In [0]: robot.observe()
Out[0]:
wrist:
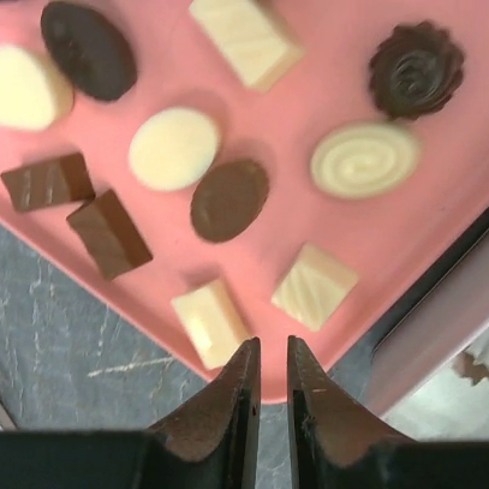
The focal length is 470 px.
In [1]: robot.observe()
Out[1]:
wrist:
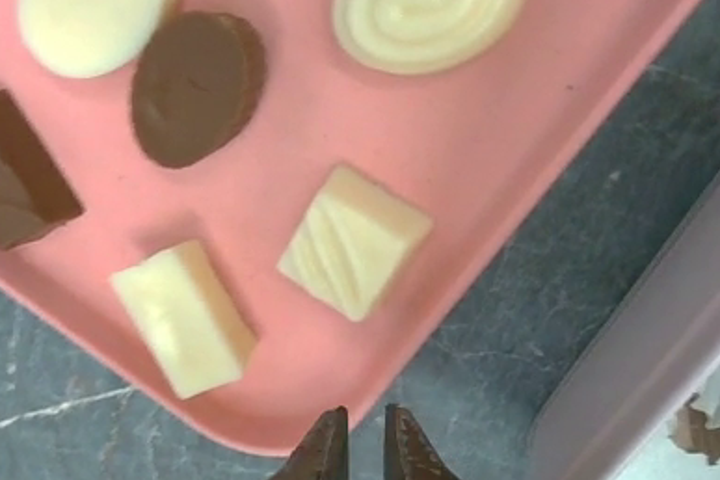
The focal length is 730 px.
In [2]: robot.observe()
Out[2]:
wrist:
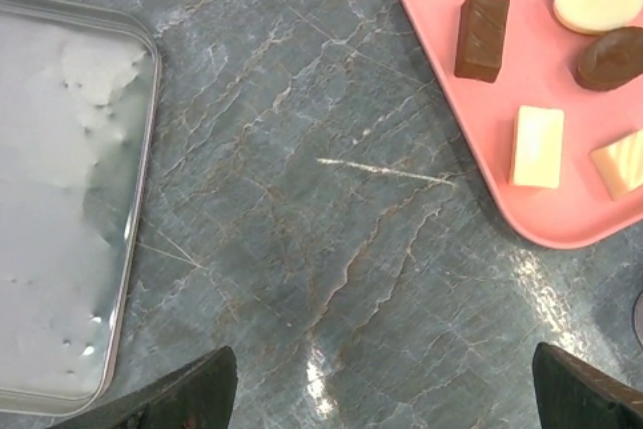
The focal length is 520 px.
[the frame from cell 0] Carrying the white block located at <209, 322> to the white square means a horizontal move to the right in the frame.
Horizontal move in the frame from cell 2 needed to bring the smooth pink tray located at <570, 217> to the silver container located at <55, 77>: left.
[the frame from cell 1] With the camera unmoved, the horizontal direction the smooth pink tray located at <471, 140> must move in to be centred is left.
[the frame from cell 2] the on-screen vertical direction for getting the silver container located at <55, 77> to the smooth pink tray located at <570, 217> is down
